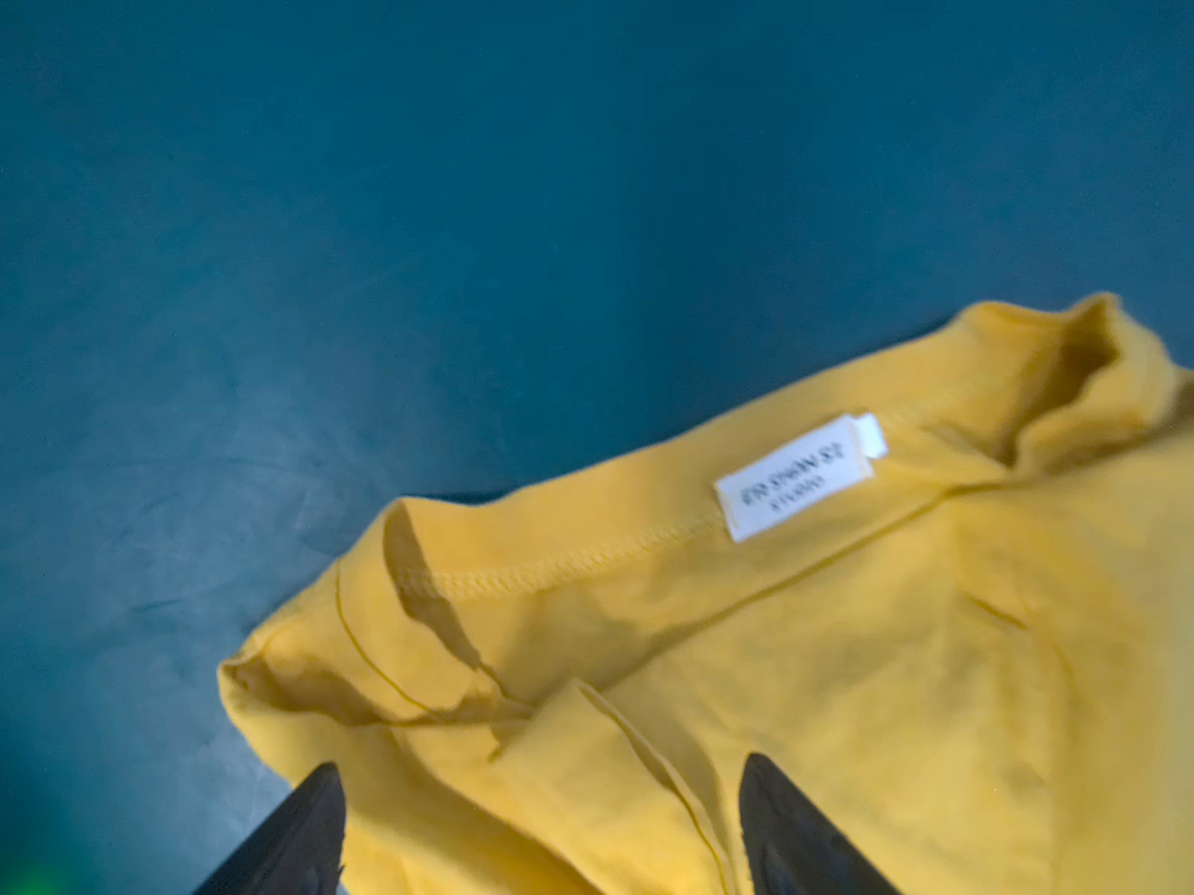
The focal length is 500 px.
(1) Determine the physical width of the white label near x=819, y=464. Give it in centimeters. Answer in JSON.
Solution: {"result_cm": 1.6}
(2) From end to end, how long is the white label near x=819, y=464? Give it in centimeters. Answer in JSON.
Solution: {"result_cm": 4.6}
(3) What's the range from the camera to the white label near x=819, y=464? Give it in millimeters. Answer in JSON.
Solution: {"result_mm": 129}
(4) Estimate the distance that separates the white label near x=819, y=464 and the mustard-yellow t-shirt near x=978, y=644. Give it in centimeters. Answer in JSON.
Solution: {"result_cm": 6.5}
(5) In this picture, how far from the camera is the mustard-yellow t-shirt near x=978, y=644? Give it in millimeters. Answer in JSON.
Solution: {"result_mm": 134}
